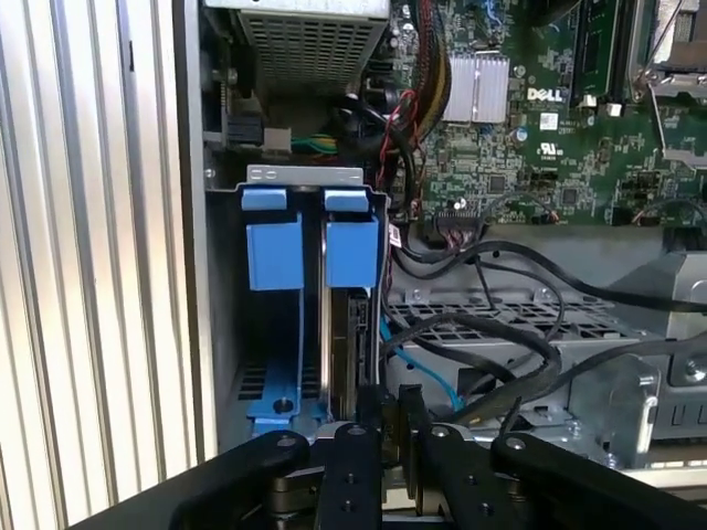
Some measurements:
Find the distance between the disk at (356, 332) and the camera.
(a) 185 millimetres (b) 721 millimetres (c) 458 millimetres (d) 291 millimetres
a
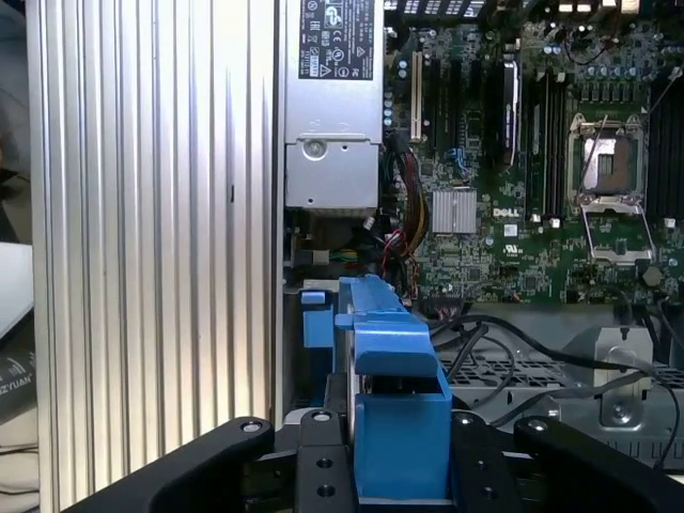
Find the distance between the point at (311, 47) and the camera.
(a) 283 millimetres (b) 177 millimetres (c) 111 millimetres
a
